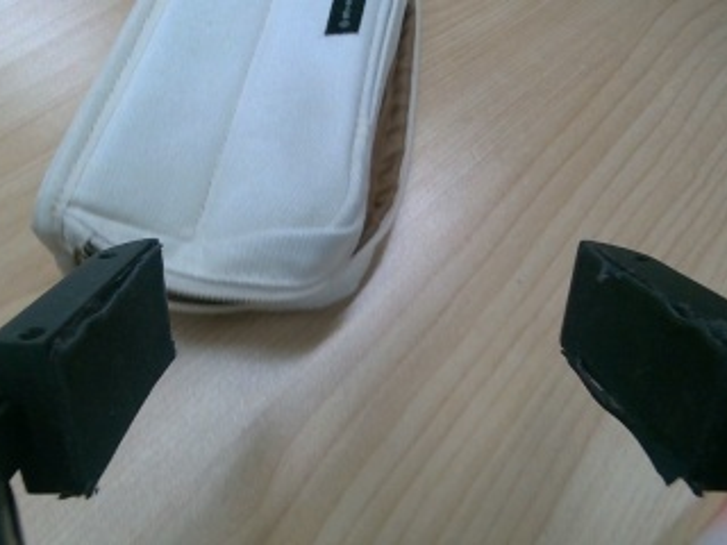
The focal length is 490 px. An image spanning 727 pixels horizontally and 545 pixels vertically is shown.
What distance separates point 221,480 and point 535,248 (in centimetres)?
14.1

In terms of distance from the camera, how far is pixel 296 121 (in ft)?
0.554

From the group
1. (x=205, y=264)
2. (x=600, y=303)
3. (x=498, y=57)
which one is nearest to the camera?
(x=600, y=303)

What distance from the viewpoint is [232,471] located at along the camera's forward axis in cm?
15.0

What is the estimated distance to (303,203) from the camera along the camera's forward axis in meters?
0.155

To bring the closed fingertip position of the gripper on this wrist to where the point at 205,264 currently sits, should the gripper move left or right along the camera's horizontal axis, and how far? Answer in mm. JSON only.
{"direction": "left", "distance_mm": 52}

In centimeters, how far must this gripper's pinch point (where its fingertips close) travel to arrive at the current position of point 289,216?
5.3

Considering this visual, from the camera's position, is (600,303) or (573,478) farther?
(573,478)

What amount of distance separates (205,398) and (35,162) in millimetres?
121

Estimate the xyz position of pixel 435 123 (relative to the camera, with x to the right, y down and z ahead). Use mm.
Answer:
(31, -66, 220)

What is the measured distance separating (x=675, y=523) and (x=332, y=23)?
0.206m

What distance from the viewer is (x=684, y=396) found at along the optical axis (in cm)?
7.4

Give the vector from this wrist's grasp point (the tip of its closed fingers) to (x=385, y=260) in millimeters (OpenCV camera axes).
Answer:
(4, -7, 76)

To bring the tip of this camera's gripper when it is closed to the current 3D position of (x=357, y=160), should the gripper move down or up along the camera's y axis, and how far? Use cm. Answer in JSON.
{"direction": "up", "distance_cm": 3.9}

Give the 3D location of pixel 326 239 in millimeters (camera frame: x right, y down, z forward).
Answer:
(-12, -10, 151)

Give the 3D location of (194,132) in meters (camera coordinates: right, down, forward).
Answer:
(-0.058, -0.048, 0.166)

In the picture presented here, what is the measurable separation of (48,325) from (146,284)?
0.078ft

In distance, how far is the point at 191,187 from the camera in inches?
6.26

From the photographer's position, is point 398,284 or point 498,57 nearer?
point 398,284

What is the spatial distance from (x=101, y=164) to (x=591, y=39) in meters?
0.240

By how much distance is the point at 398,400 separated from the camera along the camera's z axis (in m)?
0.166

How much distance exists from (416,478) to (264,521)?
0.048 m

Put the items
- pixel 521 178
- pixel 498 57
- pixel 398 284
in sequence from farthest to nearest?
pixel 498 57, pixel 521 178, pixel 398 284

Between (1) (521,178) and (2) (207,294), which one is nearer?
(2) (207,294)

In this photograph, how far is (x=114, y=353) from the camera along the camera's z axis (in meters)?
0.078

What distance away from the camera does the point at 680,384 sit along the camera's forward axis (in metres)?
0.075

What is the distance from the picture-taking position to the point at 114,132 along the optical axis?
16.0 centimetres
